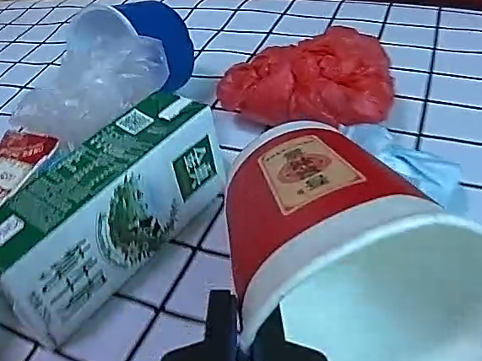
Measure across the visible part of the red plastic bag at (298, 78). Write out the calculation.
Physical span ≈ 10.1 cm
Endpoints: (218, 85), (389, 72)
Span in the image = √((389 - 218)² + (85 - 72)²) = 171 px
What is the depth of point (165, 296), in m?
0.230
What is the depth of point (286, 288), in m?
0.103
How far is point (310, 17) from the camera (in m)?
0.442
